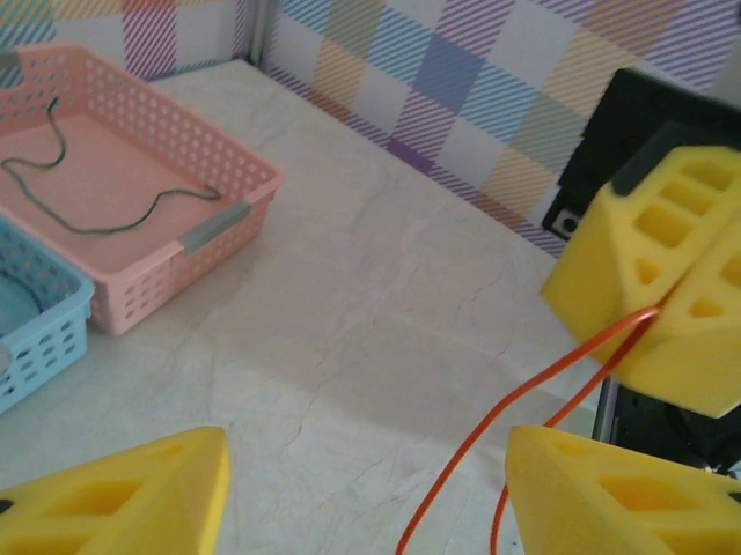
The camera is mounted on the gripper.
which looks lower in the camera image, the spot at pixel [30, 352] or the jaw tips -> the jaw tips
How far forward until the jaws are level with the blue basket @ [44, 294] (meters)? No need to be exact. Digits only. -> 0.23
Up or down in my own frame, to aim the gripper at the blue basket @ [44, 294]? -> down
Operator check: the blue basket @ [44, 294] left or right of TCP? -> left
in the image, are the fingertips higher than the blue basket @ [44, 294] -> no
